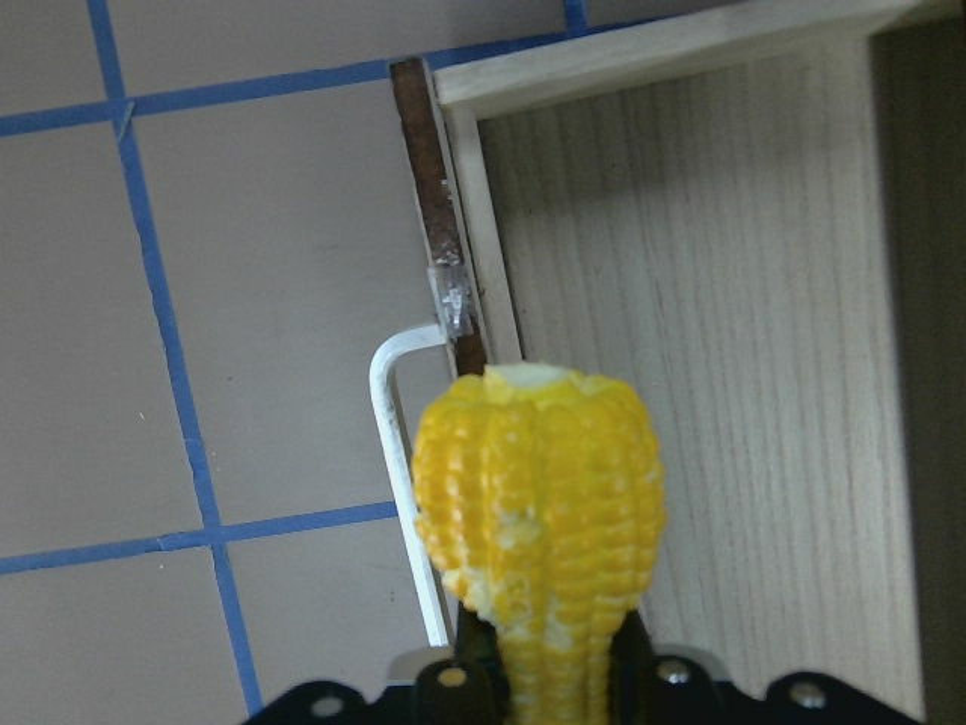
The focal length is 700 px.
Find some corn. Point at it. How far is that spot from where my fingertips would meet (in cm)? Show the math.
Where the fingertips would meet: at (541, 616), depth ≈ 16.0 cm
Corn: at (538, 475), depth ≈ 12.0 cm
Ahead = object depth - fingertip depth = 12.0 - 16.0 = -4.0 cm
Right of the fingertips ≈ -0.4 cm
Down from the fingertips ≈ -3.9 cm
Straight-line distance = √(ahead² + right² + down²) = √((-4.0)² + (-0.4)² + (-3.9)²) = 5.6 cm
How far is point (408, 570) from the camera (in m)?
0.417
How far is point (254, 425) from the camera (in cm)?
39.9
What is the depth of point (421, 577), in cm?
26.0
